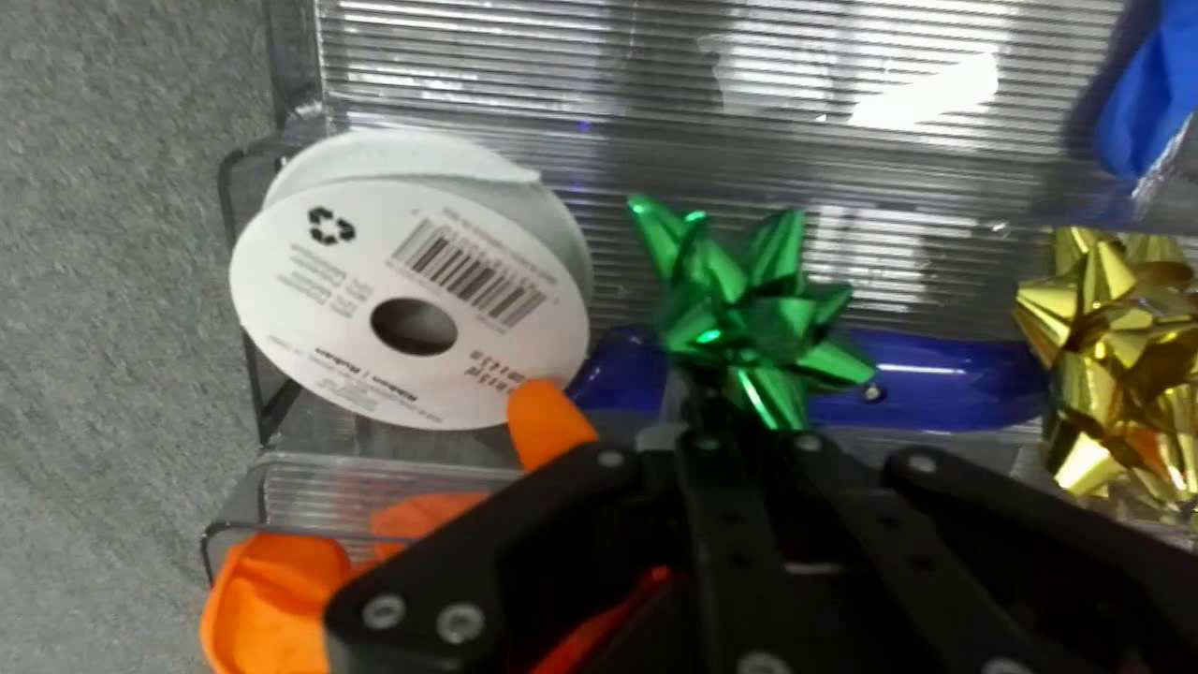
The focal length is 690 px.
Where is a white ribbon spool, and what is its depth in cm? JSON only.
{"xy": [401, 310], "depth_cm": 15.6}
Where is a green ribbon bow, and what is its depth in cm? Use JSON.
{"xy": [750, 310], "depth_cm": 13.8}
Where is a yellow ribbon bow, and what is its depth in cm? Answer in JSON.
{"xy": [1127, 356], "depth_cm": 15.5}
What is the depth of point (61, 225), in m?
0.22
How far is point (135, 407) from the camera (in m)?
0.26
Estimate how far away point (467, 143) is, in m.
0.14
